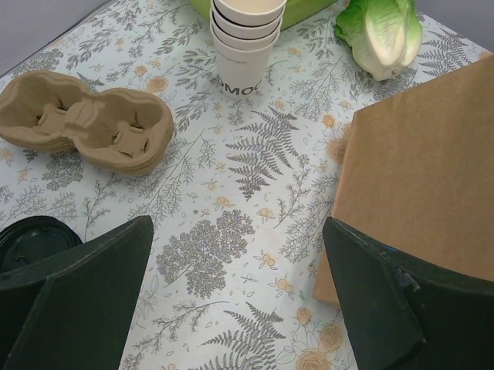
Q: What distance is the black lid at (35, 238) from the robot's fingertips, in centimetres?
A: 30 centimetres
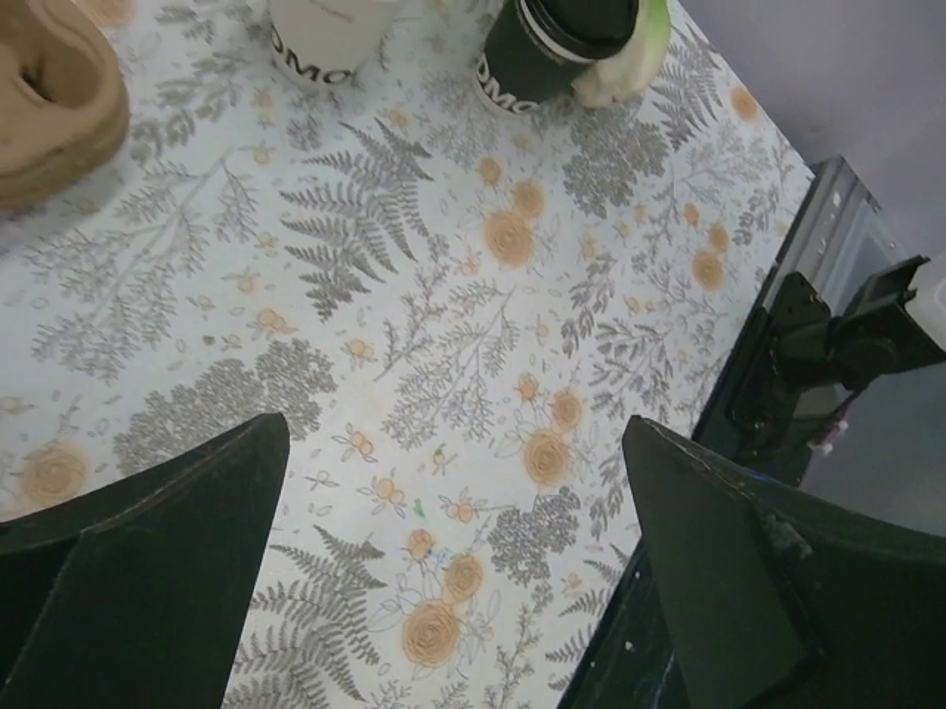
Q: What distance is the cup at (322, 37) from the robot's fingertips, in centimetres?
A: 30 centimetres
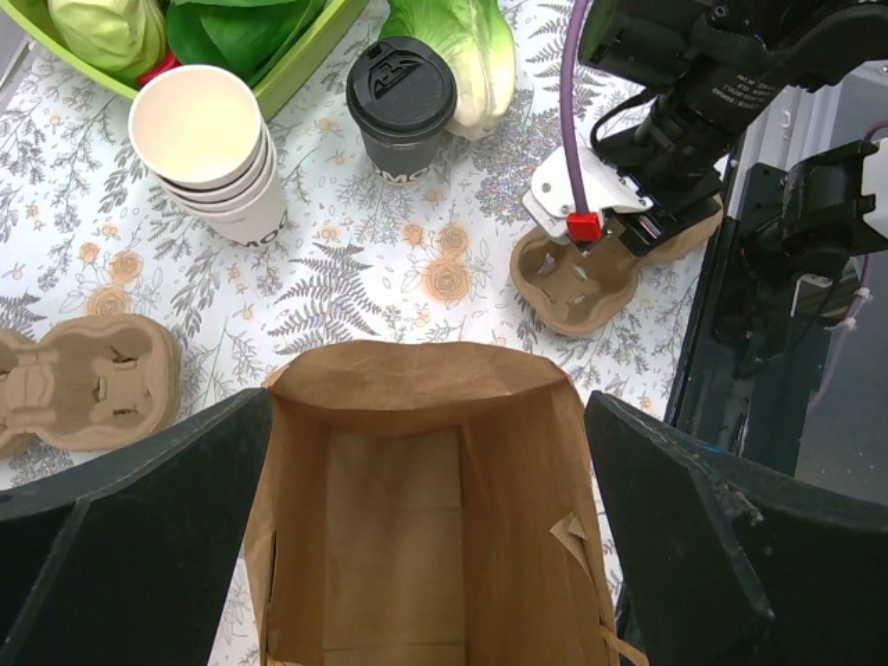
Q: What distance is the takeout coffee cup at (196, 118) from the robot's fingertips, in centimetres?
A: 32 centimetres
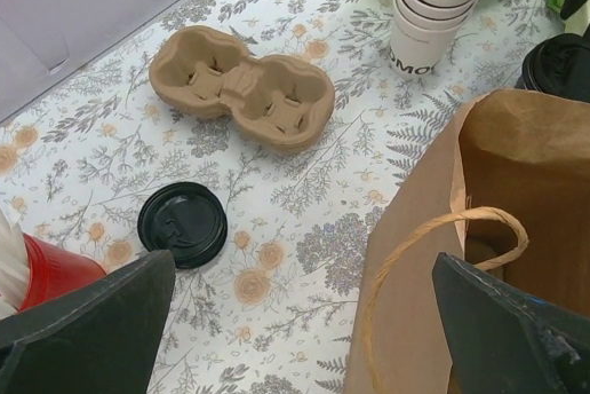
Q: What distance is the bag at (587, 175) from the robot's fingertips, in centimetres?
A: 22 centimetres
